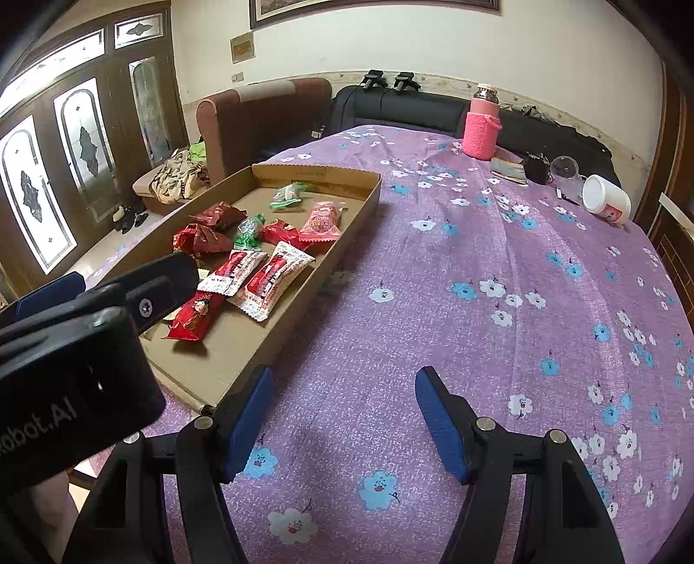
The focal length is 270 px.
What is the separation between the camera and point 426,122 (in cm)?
118.9

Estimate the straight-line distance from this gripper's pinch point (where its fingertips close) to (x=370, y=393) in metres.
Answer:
0.040

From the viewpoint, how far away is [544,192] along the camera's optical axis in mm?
388

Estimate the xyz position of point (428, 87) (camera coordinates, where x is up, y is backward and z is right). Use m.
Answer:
(1.318, -1.205, 0.530)

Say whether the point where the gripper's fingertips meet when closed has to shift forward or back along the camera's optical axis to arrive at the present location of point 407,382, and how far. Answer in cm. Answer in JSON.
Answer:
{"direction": "forward", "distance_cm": 3.4}

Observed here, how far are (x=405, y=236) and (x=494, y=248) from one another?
0.101m

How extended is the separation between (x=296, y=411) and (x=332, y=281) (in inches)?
4.48

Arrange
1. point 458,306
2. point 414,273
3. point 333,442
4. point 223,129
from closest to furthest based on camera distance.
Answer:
point 333,442 → point 458,306 → point 414,273 → point 223,129

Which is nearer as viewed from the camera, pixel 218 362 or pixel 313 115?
pixel 218 362

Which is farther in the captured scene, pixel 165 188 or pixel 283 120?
pixel 165 188

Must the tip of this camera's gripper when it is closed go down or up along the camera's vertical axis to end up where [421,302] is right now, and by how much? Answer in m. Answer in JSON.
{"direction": "up", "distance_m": 0.034}

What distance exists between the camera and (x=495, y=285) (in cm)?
22.1

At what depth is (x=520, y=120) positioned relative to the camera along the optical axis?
0.958 m

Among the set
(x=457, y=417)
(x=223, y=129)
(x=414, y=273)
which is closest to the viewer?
(x=457, y=417)

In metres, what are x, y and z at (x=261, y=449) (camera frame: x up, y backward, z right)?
(-0.088, -0.133, -0.048)

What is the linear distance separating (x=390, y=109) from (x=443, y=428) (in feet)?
5.364

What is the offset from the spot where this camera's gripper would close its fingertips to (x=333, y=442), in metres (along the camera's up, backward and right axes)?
(-0.045, -0.008, -0.007)

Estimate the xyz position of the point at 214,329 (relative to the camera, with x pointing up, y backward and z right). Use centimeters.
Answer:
(-2.4, -18.9, -10.0)

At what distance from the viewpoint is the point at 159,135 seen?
2.086 meters

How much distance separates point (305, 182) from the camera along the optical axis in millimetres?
339

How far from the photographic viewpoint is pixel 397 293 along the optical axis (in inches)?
8.50

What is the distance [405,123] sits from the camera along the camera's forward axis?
125.3 cm

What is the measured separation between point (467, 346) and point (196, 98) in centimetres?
339.6

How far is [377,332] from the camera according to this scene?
0.190m

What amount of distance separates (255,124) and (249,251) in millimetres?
1345

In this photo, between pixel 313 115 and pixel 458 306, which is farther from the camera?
pixel 313 115

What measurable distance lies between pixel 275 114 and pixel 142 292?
5.268 feet
